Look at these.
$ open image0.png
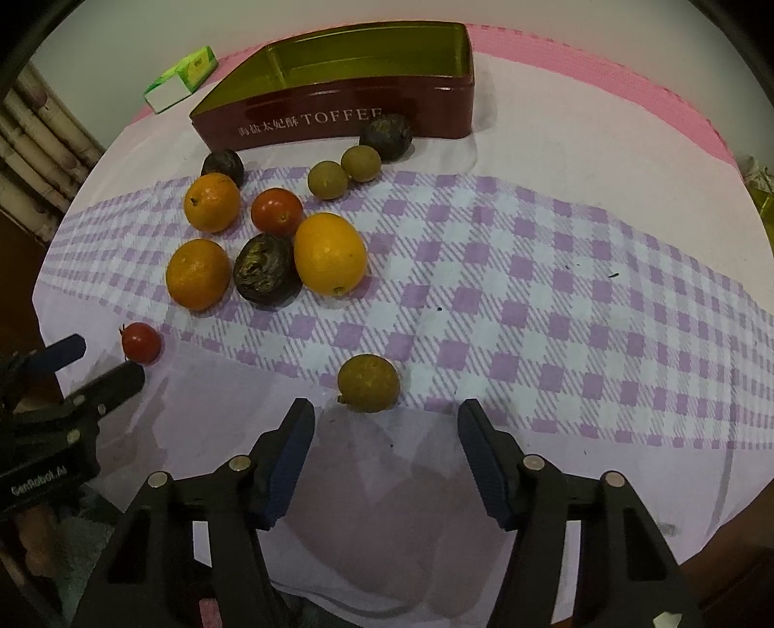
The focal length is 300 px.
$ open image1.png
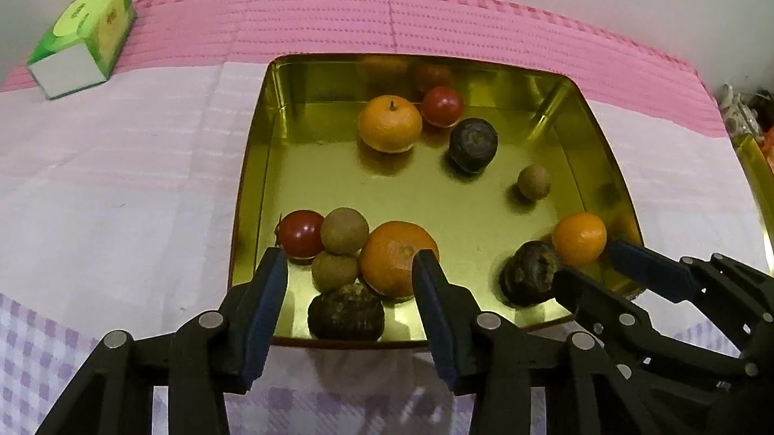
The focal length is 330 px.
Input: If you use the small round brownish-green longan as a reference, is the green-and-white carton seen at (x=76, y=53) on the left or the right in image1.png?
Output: Left
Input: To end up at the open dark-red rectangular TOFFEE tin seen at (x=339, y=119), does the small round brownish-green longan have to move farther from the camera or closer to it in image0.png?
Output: Farther
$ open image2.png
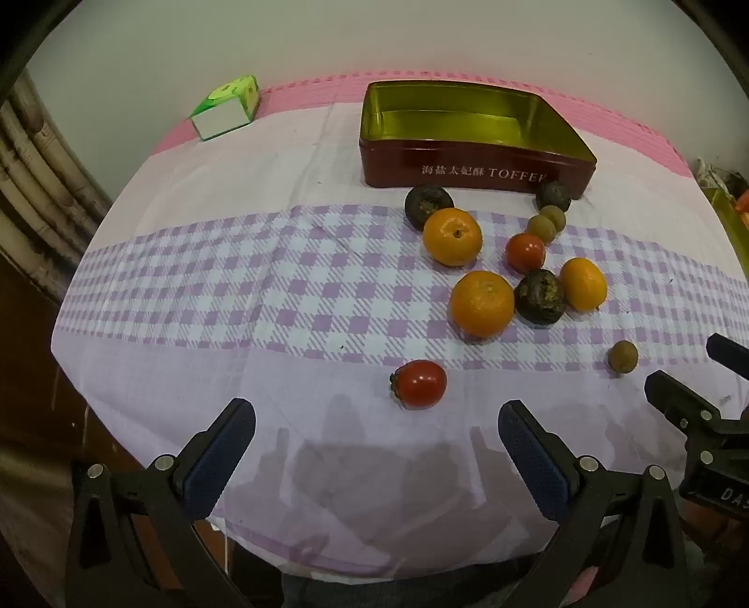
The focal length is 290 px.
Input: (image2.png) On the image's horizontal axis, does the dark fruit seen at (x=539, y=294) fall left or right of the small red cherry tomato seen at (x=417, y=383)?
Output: Right
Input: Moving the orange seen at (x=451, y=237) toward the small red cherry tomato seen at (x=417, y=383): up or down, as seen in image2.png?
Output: Down
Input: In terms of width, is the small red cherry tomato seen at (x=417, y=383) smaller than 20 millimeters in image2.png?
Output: No
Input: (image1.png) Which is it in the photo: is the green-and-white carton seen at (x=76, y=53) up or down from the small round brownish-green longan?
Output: Up
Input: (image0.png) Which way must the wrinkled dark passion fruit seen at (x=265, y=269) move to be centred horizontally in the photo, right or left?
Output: Right
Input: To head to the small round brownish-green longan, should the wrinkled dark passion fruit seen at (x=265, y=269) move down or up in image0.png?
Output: Down
